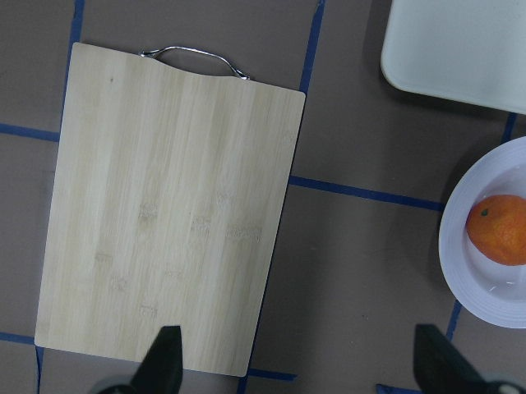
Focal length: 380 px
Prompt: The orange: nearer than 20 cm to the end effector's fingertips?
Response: nope

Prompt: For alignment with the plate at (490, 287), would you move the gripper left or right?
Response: right

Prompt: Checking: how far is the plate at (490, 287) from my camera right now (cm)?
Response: 43.9 cm

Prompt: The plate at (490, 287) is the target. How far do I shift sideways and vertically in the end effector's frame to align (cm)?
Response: 24.8 cm to the right; 7.5 cm down

